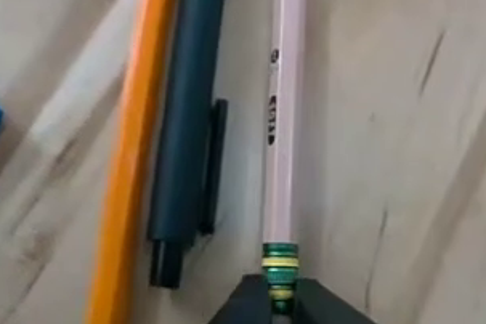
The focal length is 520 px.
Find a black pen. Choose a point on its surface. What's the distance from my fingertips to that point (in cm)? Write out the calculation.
Where the fingertips would meet: pixel (293, 306), depth ≈ 11.0 cm
Black pen: pixel (186, 180), depth ≈ 9.0 cm
Ahead = object depth − fingertip depth = 9.0 − 11.0 = -2.0 cm
Right of the fingertips ≈ -2.0 cm
Down from the fingertips ≈ -2.5 cm
Distance = √(ahead² + right² + down²) = √((-2.0)² + (-2.0)² + (-2.5)²) = 3.8 cm
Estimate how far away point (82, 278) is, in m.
0.09
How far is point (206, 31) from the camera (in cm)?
9.3
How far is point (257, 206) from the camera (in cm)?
9.4
